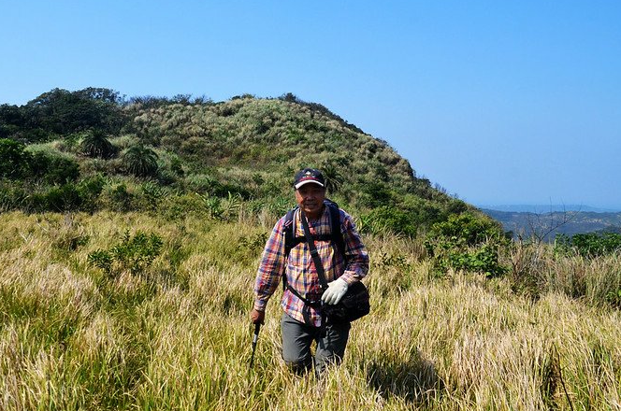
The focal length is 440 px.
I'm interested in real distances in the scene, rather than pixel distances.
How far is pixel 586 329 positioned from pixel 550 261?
3.11 m

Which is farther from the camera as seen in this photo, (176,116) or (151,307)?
(176,116)

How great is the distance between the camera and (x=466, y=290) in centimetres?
585

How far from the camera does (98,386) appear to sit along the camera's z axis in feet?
9.19

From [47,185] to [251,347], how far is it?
17058 millimetres

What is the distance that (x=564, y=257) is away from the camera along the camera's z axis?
23.0 ft

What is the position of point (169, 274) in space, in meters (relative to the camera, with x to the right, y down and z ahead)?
(-2.00, 0.98, 6.18)

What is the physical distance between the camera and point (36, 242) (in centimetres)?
727

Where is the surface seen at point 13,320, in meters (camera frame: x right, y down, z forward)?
(-2.55, 0.99, 3.66)

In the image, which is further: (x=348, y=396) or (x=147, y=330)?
(x=147, y=330)

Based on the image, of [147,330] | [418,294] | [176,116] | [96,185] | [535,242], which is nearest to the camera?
[147,330]

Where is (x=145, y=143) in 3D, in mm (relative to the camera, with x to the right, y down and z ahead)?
(-14340, -5403, 37611)

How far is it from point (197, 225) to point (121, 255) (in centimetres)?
505

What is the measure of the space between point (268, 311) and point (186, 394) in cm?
207

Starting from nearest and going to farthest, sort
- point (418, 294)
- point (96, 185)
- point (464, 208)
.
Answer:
point (418, 294) → point (96, 185) → point (464, 208)

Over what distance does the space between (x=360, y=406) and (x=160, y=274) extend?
4.18 m

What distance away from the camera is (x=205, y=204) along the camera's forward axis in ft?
45.1

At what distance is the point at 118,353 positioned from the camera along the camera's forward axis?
325cm

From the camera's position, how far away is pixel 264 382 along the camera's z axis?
305 cm

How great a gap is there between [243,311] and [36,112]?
48.2 m

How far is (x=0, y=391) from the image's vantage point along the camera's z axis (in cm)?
246

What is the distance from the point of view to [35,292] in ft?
14.4

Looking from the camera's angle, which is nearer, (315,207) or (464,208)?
(315,207)
